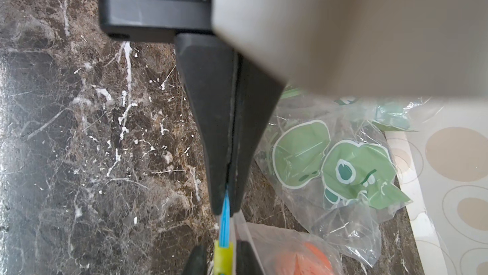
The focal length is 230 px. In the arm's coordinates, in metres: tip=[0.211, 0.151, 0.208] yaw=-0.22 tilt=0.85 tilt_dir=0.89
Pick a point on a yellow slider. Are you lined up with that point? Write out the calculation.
Yellow slider: at (223, 260)
Spot straight below the gripper: (222, 251)
Error right in the picture ≈ -0.003 m
Error up in the picture ≈ -0.002 m
Picture right, in the arm's axes = (cos(yaw), sin(yaw)) = (cos(-0.22), sin(-0.22)) = (0.976, -0.218)
Picture up, in the arm's axes = (-sin(yaw), cos(yaw)) = (0.218, 0.976)
Move = error right × picture right + error up × picture up = -0.003 × (0.976, -0.218) + (-0.002) × (0.218, 0.976) = (-0.003, -0.001) m
New position = tip + move = (0.211, 0.151) + (-0.003, -0.001) = (0.208, 0.150) m
Length of the move = √((-0.003)² + (-0.001)²) = 0.003 m
Lined up (within 0.02 m)? 0.003 < 0.02, so yes
